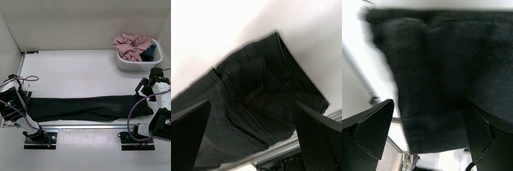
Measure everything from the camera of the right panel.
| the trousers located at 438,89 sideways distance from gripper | Right by 1.0 centimetres |
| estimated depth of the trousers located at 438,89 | 13.3 centimetres |
